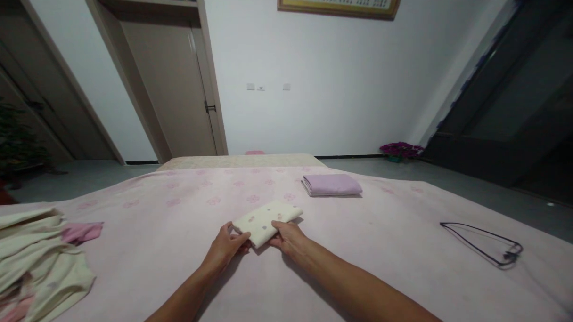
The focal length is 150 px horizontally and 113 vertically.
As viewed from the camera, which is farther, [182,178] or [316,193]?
[182,178]

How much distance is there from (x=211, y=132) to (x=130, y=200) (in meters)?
1.659

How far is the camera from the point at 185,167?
0.841 m

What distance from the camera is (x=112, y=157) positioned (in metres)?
1.749

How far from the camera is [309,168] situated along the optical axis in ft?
2.966

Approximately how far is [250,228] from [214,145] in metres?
1.993

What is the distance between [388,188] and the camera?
2.412 feet

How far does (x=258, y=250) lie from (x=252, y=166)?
1.890 feet

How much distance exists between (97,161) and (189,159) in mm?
1869

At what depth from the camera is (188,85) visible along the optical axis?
1.566m

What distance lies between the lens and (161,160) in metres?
1.896

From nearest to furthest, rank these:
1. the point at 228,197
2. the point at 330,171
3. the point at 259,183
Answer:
1. the point at 228,197
2. the point at 259,183
3. the point at 330,171

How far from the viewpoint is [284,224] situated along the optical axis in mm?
369

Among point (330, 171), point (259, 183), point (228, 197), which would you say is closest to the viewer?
point (228, 197)

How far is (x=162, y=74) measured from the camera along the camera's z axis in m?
1.454

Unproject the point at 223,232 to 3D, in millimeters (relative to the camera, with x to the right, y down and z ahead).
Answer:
(-158, 238, 357)

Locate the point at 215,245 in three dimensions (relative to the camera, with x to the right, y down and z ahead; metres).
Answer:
(-0.160, 0.251, 0.316)

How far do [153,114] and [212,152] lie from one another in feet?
2.983

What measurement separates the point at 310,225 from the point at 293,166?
50.3 centimetres

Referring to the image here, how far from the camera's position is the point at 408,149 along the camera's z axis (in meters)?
2.346

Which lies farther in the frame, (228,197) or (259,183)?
(259,183)

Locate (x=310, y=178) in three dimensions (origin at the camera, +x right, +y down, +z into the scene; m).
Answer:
(0.104, 0.101, 0.650)

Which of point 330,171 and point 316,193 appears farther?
point 330,171
